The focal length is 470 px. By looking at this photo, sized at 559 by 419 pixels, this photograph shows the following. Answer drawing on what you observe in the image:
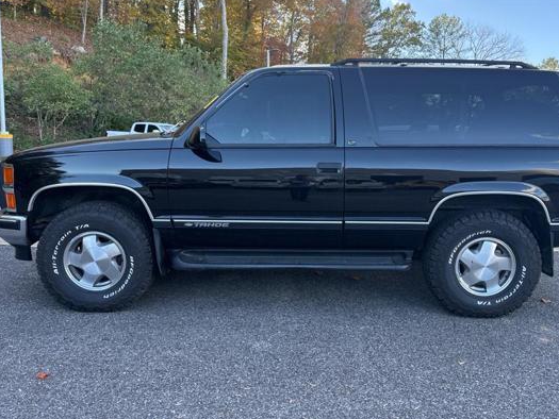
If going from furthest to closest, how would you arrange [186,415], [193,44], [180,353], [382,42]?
1. [382,42]
2. [193,44]
3. [180,353]
4. [186,415]

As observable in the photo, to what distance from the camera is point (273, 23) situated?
1564 inches

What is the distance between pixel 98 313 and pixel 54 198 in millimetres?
991

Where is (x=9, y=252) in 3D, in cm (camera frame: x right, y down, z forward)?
(-303, 48, 540)

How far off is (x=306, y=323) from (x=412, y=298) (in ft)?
3.65

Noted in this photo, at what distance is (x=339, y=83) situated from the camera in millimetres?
3659

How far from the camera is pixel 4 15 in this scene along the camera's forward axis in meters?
30.7

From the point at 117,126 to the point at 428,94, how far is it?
18.7 m

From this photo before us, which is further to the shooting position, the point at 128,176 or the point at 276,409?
the point at 128,176

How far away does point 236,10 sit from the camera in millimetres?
36780

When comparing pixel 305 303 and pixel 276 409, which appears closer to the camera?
pixel 276 409

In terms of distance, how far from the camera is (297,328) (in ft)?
11.5

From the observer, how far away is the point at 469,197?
3.56 metres

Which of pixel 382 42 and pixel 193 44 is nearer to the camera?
pixel 193 44

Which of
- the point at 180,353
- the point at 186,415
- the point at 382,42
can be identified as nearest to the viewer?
the point at 186,415

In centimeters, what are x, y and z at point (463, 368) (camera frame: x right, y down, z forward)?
(116, 100, 292)

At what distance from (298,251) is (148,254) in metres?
1.18

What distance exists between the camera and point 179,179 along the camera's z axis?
11.8 feet

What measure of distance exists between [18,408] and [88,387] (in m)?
0.34

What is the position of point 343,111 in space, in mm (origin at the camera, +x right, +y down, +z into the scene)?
(503, -774, 3611)

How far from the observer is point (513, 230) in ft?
11.6

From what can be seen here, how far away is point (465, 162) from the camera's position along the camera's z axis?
137 inches

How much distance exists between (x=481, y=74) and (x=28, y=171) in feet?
12.1
